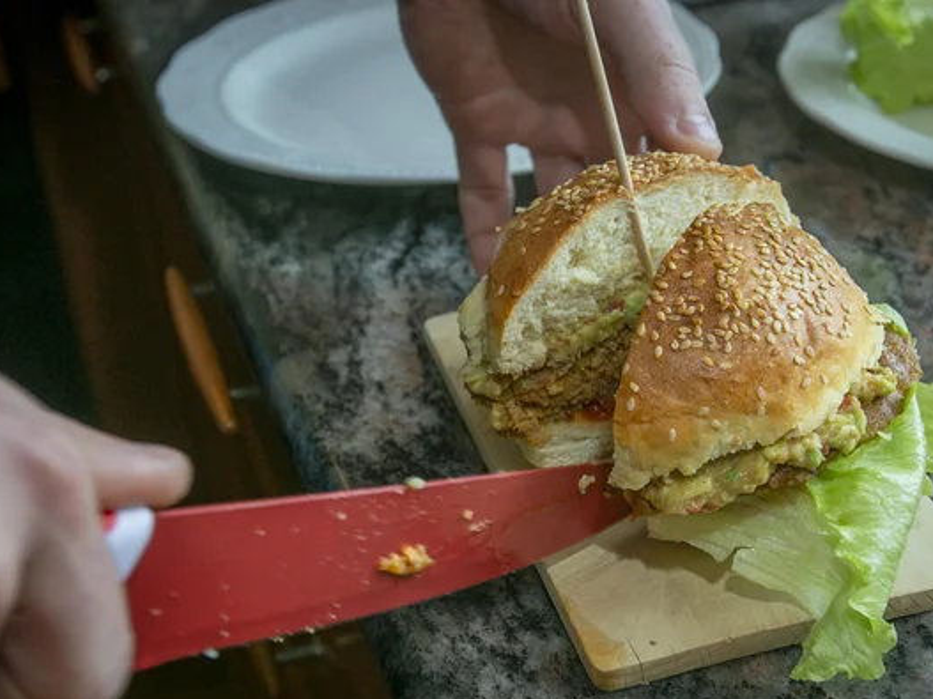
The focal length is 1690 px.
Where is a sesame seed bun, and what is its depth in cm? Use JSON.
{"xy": [593, 252], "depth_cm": 55.2}
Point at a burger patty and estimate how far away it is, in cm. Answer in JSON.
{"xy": [792, 473], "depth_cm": 52.2}
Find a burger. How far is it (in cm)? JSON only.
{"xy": [719, 388], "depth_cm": 50.4}
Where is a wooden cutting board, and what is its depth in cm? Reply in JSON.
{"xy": [686, 584], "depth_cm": 53.1}
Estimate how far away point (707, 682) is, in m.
0.513
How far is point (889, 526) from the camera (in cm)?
51.0
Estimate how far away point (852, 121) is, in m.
0.729
